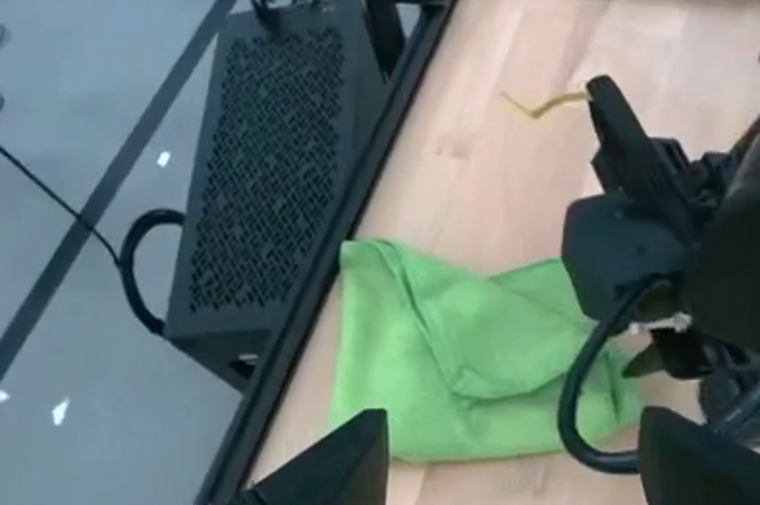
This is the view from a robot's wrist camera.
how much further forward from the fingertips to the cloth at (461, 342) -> 28.1 cm
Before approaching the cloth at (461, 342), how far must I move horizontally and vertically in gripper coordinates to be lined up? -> Left 1.0 cm / down 8.9 cm
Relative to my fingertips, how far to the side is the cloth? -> Left 1.0 cm
